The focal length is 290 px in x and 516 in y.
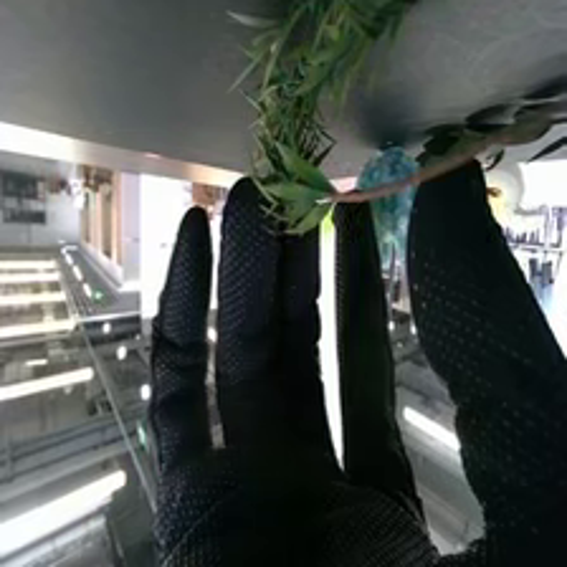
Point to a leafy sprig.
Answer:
(294,107)

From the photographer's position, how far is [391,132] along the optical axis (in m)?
0.14

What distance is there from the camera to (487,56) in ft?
0.26

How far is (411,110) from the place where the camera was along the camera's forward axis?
115mm
